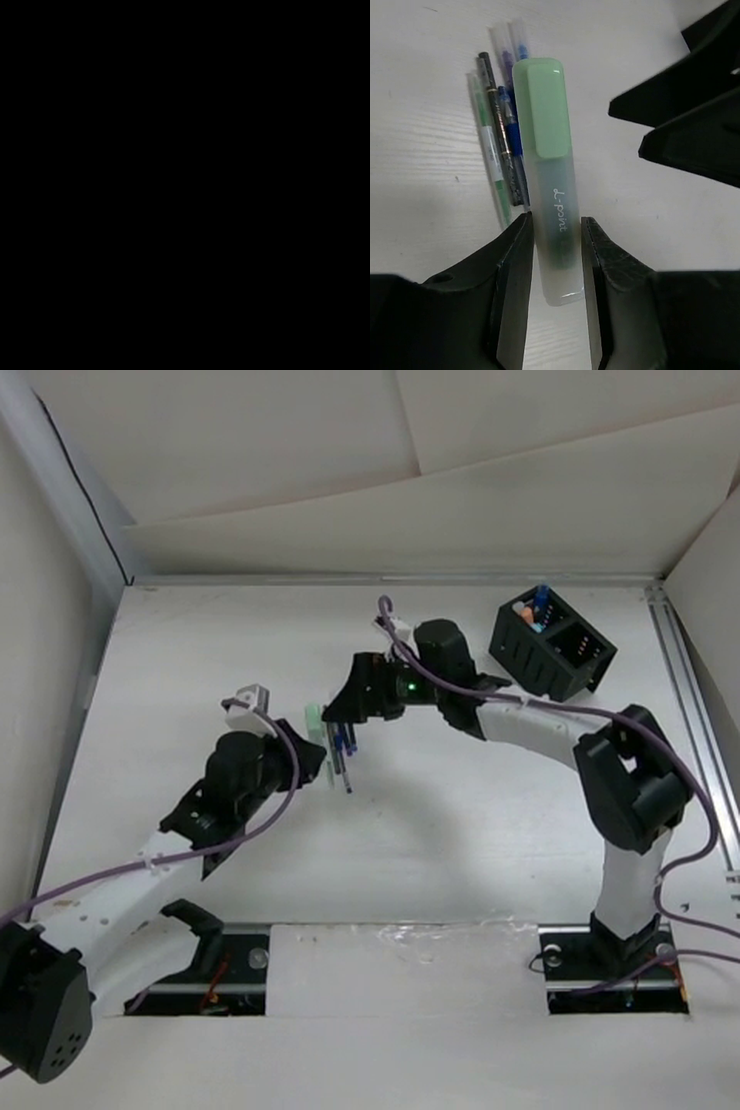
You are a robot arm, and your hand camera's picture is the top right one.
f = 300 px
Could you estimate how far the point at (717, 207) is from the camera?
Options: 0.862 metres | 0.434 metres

0.434 metres

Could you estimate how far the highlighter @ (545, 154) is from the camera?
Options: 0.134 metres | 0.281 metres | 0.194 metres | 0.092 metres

0.134 metres

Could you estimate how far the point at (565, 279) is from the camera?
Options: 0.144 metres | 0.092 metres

0.144 metres

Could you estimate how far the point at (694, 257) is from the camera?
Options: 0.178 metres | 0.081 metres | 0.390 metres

0.390 metres

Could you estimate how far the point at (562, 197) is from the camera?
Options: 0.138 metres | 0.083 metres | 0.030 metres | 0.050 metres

0.138 metres

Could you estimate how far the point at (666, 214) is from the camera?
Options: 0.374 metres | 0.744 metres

0.374 metres

